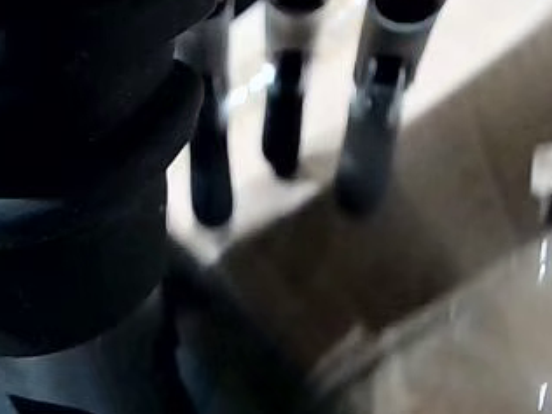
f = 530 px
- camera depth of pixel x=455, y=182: 122 mm.
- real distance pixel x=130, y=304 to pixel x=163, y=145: 27 mm.
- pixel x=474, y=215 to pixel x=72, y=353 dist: 91 mm.
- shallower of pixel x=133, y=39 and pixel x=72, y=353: Pixel x=133, y=39.
